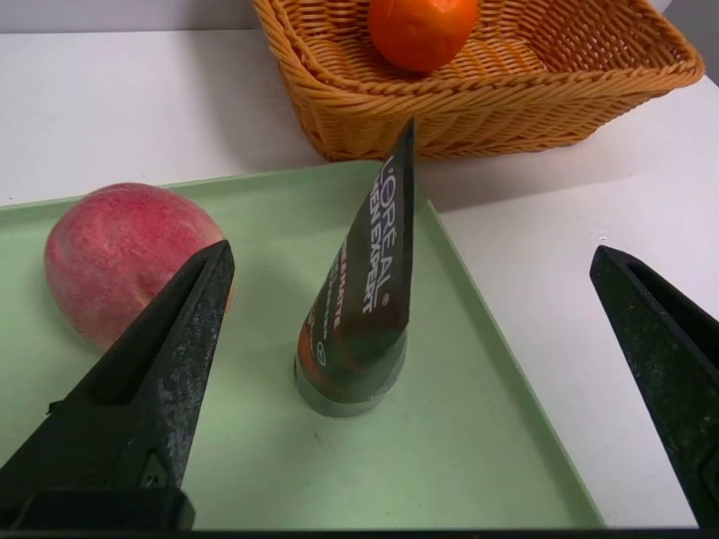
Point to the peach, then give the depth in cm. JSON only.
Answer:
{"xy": [113, 255], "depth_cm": 17.6}

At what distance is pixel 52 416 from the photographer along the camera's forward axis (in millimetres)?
72

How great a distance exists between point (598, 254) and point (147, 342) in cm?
10.4

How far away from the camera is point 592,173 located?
37.7cm

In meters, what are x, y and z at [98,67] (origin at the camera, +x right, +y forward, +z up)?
(-0.179, 0.335, 0.139)

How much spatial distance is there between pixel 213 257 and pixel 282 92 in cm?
27.7

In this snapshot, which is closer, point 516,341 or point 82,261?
point 82,261

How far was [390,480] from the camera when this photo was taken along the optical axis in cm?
21.7

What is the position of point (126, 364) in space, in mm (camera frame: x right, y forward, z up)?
(-40, 83, -16)

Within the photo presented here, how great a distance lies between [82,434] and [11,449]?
0.17 meters

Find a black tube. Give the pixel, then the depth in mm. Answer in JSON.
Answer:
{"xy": [359, 314], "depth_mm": 144}

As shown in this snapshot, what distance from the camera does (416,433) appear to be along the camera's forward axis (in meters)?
0.23

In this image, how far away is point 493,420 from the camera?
243 millimetres

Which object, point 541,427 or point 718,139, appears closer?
point 541,427

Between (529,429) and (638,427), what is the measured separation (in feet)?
0.22

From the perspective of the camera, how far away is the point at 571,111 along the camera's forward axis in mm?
318

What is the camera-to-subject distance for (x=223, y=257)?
0.12 meters

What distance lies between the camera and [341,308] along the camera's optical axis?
16.5 centimetres

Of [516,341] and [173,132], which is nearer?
[516,341]
